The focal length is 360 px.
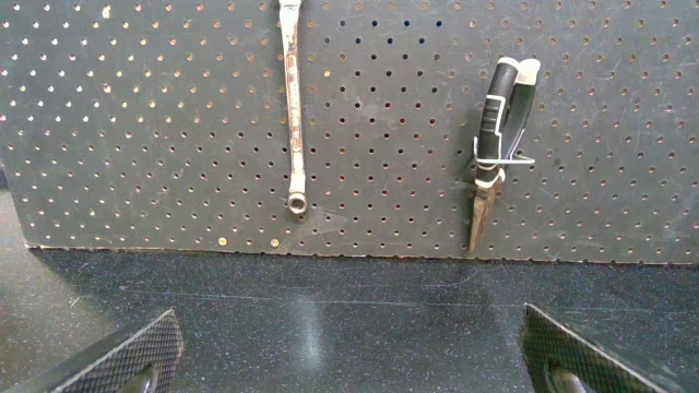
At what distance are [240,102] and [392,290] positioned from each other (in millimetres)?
214

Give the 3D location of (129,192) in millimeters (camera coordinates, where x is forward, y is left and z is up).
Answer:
(343, 207, 5)

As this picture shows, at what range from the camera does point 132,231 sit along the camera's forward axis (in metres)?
0.36

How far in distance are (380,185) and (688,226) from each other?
0.28 meters

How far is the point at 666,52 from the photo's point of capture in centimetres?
28.0

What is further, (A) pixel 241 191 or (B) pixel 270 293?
(A) pixel 241 191

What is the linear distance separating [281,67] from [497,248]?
26.3cm

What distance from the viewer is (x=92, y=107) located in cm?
31.8

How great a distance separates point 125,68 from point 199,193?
126 millimetres

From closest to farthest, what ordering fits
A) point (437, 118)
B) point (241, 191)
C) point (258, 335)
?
point (258, 335) < point (437, 118) < point (241, 191)

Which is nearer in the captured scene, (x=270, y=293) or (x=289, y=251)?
(x=270, y=293)

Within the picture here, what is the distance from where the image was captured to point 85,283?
322 millimetres

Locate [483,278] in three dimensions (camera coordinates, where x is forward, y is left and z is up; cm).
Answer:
(32.7, -13.1, -7.5)

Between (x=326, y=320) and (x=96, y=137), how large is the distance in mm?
269

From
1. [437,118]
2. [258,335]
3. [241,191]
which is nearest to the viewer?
[258,335]

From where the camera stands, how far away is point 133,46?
0.30 m

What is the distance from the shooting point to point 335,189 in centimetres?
33.3

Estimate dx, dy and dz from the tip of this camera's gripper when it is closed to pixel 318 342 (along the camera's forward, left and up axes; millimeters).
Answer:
(170, 18, -74)

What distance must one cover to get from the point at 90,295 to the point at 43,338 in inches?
1.83

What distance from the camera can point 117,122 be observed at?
0.32 m

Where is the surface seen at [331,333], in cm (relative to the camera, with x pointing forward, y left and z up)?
(27.4, 0.8, -10.5)

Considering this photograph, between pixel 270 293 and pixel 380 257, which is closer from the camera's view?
pixel 270 293

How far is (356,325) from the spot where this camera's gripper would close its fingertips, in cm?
19.6

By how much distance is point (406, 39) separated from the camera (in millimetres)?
288

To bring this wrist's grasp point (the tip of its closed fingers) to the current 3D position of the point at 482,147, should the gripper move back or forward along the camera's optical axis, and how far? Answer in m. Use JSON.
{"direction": "forward", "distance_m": 0.188}

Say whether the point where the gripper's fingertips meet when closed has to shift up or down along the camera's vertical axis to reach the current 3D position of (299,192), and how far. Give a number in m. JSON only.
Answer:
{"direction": "up", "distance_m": 0.040}

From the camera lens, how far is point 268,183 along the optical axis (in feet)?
1.10
